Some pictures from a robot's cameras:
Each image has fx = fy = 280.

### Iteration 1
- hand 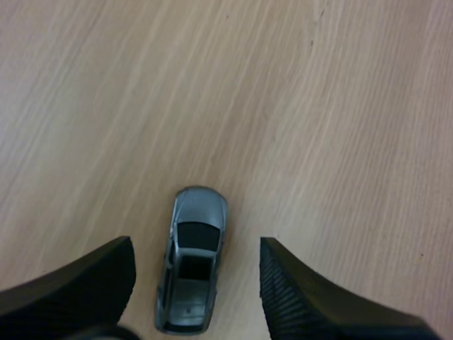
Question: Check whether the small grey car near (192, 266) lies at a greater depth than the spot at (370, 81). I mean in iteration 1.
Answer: No


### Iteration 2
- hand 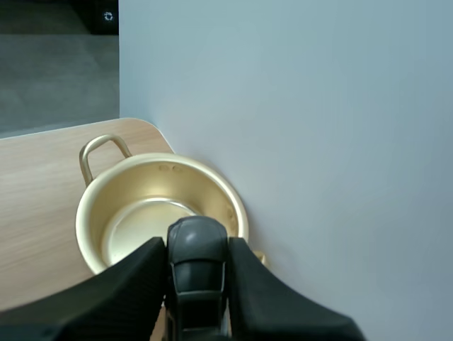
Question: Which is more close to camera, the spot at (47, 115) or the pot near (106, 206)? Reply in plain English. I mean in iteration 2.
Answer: Pretty sure it's the pot near (106, 206).

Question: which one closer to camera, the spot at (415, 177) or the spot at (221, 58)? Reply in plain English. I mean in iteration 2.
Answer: The spot at (415, 177), I think.

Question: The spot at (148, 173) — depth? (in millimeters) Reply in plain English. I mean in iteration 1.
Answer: That's 140 mm.

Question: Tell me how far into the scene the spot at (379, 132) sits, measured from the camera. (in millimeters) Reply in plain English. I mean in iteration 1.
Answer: The spot at (379, 132) sits about 168 mm away.

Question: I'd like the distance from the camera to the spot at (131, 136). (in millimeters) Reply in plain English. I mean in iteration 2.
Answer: Maybe 416 mm.

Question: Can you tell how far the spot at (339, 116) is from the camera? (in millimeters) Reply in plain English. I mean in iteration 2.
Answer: Looks like 191 mm.

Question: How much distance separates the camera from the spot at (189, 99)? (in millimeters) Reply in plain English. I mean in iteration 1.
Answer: 147 mm, roughly.

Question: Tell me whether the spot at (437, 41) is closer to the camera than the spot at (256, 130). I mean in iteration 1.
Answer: No

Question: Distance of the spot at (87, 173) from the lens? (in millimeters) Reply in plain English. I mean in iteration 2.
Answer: Maybe 271 mm.

